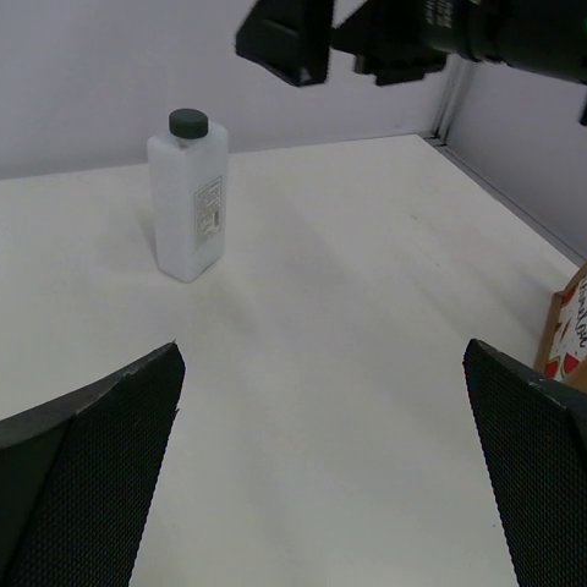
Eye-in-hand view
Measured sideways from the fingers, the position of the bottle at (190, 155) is 12.5 centimetres left.
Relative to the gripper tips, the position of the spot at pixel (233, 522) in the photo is lower.
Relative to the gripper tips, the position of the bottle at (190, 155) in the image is higher.
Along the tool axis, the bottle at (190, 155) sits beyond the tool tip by 30.1 centimetres.
